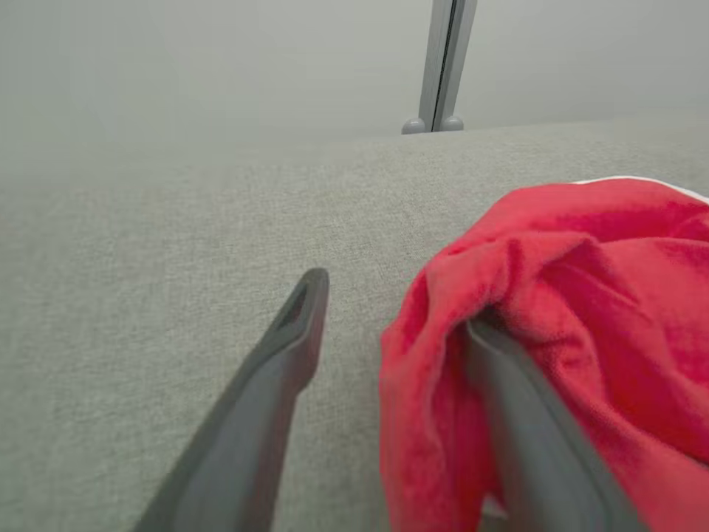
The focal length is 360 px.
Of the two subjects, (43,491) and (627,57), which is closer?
(43,491)

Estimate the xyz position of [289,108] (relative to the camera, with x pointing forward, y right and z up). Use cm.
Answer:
(53.1, -9.3, 22.9)

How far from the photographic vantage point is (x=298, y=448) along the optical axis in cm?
12.2

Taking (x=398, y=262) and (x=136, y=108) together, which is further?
(x=136, y=108)

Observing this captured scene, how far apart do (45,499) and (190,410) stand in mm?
46

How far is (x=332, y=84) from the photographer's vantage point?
1.688 feet

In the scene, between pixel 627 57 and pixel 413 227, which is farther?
pixel 627 57

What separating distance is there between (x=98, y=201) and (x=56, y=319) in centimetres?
9.1

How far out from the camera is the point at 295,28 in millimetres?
457

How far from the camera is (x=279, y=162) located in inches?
9.88

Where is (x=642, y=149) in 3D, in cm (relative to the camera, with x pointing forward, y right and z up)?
(26.0, 23.2, 9.4)

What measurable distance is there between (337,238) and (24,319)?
138 mm

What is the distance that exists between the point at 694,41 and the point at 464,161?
0.689 metres

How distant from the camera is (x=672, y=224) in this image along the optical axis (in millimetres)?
145

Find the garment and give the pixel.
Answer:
(651, 310)

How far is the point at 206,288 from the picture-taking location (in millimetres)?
171

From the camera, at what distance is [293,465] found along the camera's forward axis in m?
0.118

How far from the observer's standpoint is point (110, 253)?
7.52 inches
